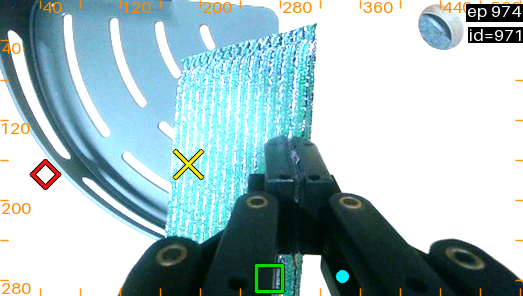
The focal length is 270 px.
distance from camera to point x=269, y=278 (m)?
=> 0.049 m or so.
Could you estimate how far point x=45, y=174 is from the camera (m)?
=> It's roughly 0.225 m from the lens.
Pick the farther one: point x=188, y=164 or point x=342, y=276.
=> Farther: point x=188, y=164
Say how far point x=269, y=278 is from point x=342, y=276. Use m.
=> It's about 0.026 m.
